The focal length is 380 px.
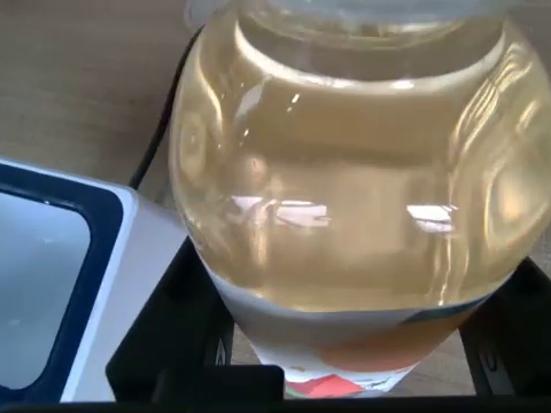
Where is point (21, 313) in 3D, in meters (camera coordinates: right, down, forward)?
(-0.094, 0.040, 0.146)

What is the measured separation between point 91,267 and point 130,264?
0.044 ft

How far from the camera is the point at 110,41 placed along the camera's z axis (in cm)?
29.9

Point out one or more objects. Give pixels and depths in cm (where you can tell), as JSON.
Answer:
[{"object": "bottle", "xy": [369, 196]}, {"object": "scanner", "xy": [17, 275], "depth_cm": 15.1}]

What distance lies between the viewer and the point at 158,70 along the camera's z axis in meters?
0.275

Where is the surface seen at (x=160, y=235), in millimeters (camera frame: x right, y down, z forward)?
(-47, 12, 158)

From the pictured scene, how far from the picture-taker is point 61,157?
0.257 m

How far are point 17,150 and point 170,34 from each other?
0.135 meters

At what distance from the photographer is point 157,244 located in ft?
0.518

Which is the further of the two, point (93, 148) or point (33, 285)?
point (93, 148)

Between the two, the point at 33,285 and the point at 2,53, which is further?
the point at 2,53

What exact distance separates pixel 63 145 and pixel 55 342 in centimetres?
16.5

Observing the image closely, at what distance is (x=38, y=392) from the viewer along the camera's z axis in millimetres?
133

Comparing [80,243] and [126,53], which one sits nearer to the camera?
[80,243]

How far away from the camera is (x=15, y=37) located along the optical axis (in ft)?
1.050

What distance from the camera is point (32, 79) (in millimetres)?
295

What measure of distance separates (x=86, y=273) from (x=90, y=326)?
0.019 meters

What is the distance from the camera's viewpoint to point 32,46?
1.025 feet
